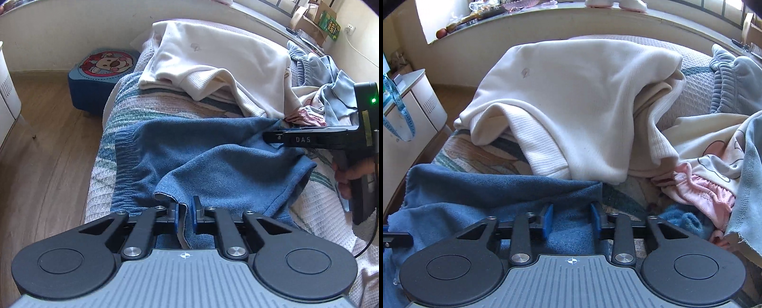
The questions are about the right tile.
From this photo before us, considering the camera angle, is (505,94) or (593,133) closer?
(593,133)

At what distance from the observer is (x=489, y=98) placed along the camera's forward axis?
223 mm

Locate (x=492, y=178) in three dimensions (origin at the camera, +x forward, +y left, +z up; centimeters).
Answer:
(15.4, 7.7, -1.4)

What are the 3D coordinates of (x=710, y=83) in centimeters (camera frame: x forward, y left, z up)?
(18.5, -20.5, 12.0)

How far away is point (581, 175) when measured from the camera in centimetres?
16.6

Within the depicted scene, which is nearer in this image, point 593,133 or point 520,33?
point 593,133

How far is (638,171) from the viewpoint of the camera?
0.172 meters

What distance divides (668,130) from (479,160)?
23.5 cm

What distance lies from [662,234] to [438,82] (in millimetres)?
1788

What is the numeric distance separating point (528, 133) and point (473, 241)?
138 mm

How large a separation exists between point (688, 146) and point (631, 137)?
7.2cm

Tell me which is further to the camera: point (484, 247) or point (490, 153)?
point (490, 153)

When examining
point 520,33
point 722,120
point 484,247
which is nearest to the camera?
point 484,247

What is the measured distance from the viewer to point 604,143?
172mm

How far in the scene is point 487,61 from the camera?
29.33 inches

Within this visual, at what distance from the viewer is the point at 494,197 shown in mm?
150

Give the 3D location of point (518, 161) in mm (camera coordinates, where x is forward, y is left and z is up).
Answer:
(202, 65, 3)

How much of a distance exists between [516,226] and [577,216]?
2.50 inches

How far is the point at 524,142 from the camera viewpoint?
0.584ft

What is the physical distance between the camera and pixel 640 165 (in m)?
0.168

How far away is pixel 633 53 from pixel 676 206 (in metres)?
0.169

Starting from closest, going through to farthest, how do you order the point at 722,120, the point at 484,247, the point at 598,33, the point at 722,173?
the point at 484,247 → the point at 722,173 → the point at 722,120 → the point at 598,33

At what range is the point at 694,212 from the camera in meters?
0.115
